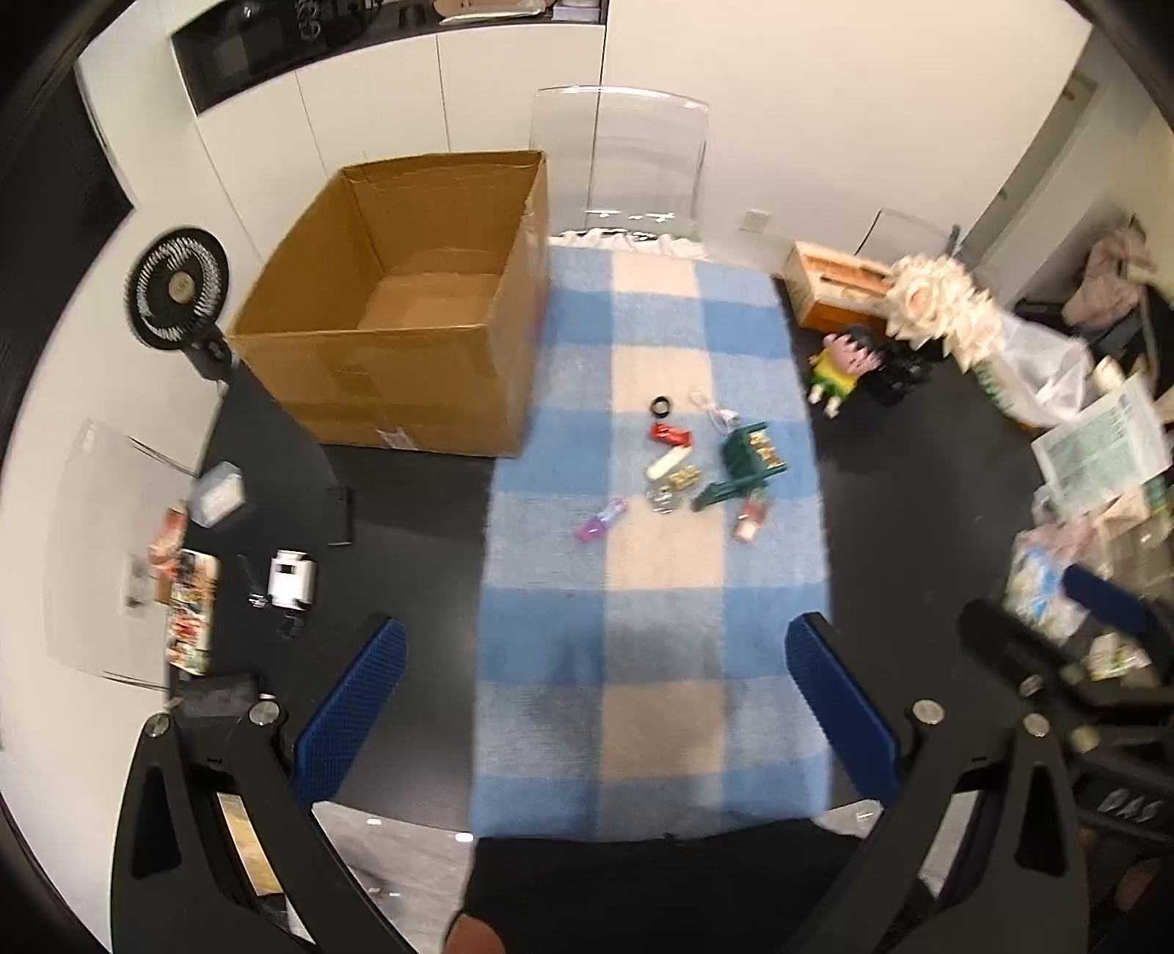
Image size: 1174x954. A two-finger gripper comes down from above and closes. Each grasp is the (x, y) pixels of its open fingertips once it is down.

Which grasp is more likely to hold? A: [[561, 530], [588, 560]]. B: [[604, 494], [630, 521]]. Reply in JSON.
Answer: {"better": "B", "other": "misses"}

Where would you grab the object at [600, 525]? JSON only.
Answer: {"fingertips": [[588, 507], [615, 536]]}

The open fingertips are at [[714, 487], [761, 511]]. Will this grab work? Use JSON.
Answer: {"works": false, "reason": "finger_hits_object"}

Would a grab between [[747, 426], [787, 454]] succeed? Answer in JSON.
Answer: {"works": false, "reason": "off_balance"}

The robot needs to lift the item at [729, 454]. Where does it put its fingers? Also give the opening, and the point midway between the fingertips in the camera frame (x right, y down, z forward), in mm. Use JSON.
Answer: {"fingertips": [[720, 473], [771, 500]], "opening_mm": 65, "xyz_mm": [162, 2, 473]}

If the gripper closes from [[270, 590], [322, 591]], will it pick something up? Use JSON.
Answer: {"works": true}

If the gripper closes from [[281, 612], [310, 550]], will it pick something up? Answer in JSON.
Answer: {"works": true}

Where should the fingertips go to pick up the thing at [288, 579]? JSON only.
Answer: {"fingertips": [[290, 618], [302, 544]]}

